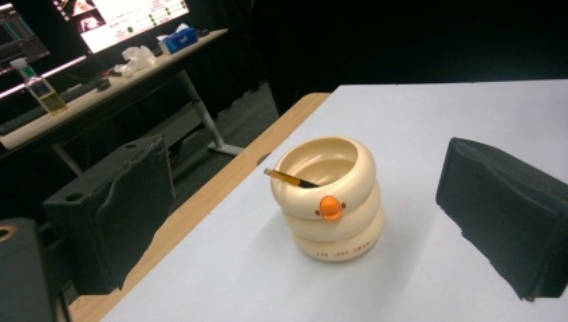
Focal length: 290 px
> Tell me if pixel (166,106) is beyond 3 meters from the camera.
No
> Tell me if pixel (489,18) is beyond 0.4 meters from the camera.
Yes
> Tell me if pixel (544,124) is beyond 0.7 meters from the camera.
No
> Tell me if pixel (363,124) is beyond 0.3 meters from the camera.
Yes
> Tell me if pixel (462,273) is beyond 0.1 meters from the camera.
Yes
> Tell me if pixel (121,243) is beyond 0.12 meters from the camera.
No
